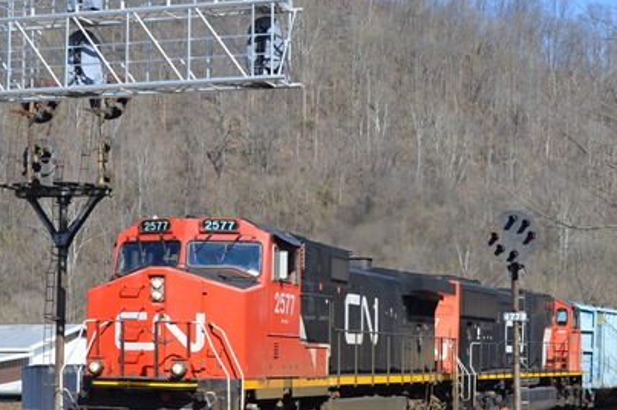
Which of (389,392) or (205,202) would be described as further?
(205,202)

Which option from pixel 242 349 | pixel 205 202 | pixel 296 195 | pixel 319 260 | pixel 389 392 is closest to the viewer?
pixel 242 349

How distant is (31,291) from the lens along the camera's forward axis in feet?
213

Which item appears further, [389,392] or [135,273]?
[389,392]

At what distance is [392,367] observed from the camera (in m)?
22.0

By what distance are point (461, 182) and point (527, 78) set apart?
26.2 meters

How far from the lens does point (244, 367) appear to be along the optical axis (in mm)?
15604

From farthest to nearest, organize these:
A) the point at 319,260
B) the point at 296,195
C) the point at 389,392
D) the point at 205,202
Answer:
1. the point at 205,202
2. the point at 296,195
3. the point at 389,392
4. the point at 319,260

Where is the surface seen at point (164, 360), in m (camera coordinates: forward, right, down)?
(15.67, -1.93, 2.08)

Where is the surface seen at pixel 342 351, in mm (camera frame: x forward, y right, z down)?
(19580, 559, 2428)

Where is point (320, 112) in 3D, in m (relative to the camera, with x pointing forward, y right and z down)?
(69.89, 0.71, -5.46)

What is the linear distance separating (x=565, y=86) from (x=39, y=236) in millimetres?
42744

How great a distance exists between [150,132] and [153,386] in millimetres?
54527

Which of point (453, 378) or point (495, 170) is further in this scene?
point (495, 170)

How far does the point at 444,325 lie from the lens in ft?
84.7

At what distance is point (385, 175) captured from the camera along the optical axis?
35.6 meters

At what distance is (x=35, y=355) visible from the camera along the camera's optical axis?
1782 inches

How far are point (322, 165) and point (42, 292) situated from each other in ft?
73.6

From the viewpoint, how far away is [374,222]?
30.7 meters

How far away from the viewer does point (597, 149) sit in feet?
57.1

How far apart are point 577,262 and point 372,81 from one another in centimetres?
2890

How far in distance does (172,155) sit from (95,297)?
166 feet

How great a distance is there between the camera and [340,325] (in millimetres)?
19655
